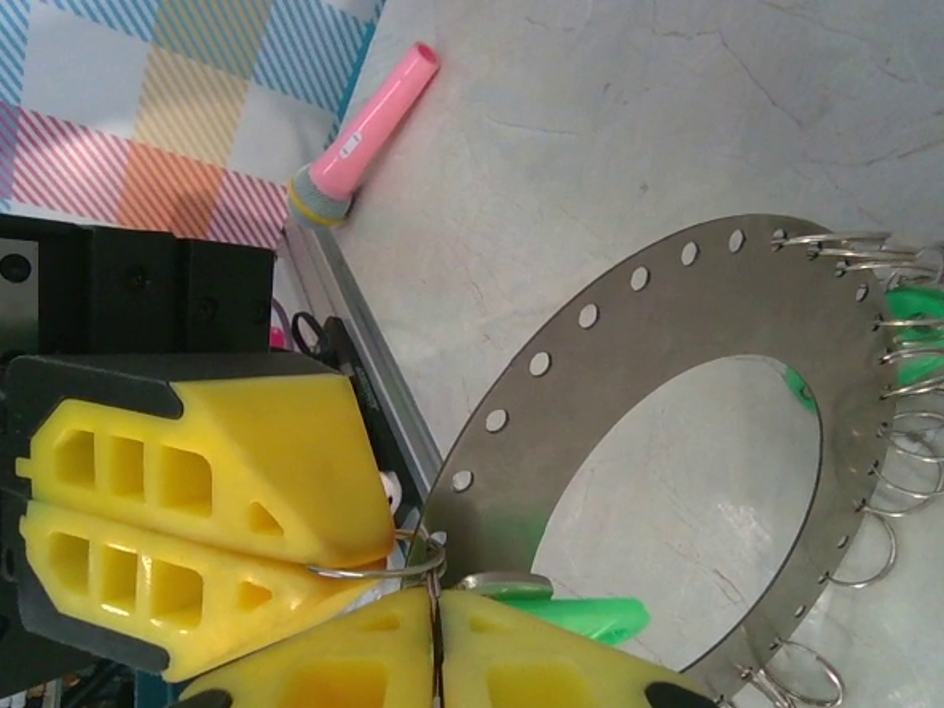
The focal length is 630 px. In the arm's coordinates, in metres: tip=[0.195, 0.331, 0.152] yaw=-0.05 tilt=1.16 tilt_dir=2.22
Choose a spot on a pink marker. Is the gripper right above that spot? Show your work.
Pink marker: at (322, 190)
Spot straight below the gripper: (872, 603)
Offset right in the image ≈ -0.306 m
Offset up in the image ≈ 0.302 m
Image right, in the arm's axes = (cos(yaw), sin(yaw)) = (cos(-0.05), sin(-0.05)) = (0.999, -0.050)
Image up, in the arm's axes = (-sin(yaw), cos(yaw)) = (0.050, 0.999)
Move = offset right · image right + offset up · image up = -0.306 · (0.999, -0.050) + 0.302 · (0.050, 0.999) = (-0.291, 0.317) m
Goal = tip + move = (0.195, 0.331) + (-0.291, 0.317) = (-0.096, 0.648) m
Distance to move = √((-0.291)² + 0.317²) = 0.430 m
Lined up (within 0.02 m)? 0.430 ≥ 0.02, so no
